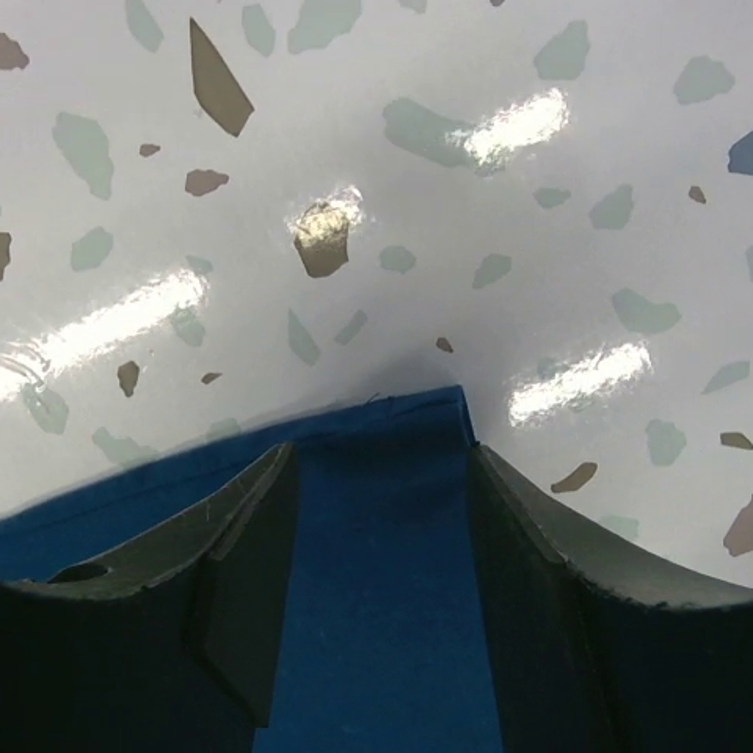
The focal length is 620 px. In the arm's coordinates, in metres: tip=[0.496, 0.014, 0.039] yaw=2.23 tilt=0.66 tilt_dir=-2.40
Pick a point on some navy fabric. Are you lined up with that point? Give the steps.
Navy fabric: at (385, 659)
Going straight down, the gripper lands at: (385, 432)
Offset right in the picture: about 0.000 m
Offset up in the picture: about -0.077 m
Picture right, in the arm's axes = (cos(yaw), sin(yaw)) = (cos(2.23), sin(2.23)) = (-0.612, 0.790)
Picture up, in the arm's axes = (-sin(yaw), cos(yaw)) = (-0.790, -0.612)
Move = offset right * picture right + offset up * picture up = 0.000 * (-0.612, 0.790) + (-0.077) * (-0.790, -0.612) = (0.061, 0.047) m
Target = tip + move = (0.496, 0.014) + (0.061, 0.047) = (0.557, 0.061) m
Length of the move = sqrt(0.061^2 + 0.047^2) = 0.077 m
Lined up (within 0.02 m)? 0.077 >= 0.02, so no
